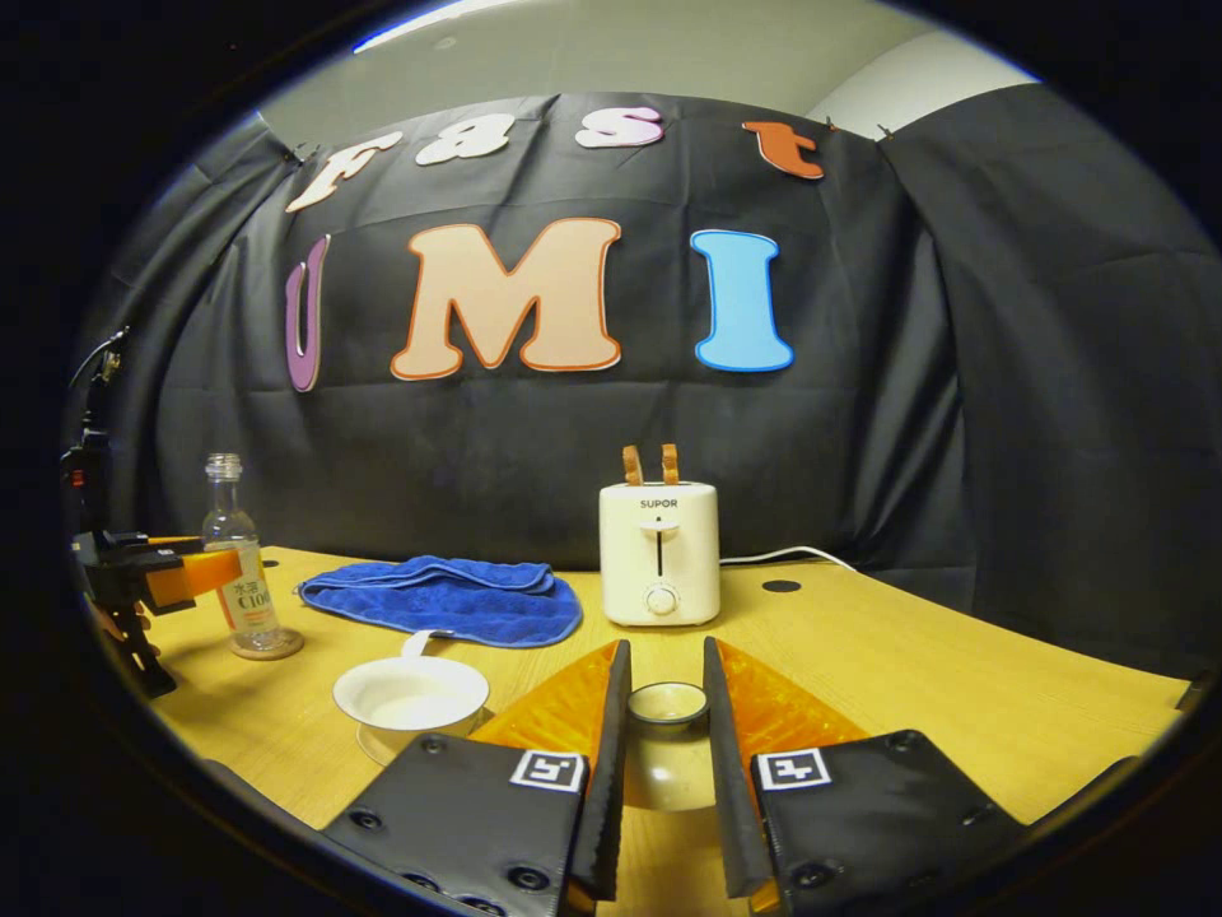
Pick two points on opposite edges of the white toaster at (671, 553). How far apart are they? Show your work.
True size ≈ 13.7 cm
Edge pixels: (599, 555), (718, 553)
Apparent size = √((718 - 599)² + (555 - 553)²) = 119 px
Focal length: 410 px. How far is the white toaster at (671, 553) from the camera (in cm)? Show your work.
Distance from the camera = focal length × true size / apparent size = 410 × 13.7 / 119 = 47.2 cm
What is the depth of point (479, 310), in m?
0.62
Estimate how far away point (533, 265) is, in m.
0.63
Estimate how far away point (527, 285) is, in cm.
63.2
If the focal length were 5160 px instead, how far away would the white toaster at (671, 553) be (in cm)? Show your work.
Distance from the camera = focal length × true size / apparent size = 5160 × 13.7 / 119 = 594.1 cm
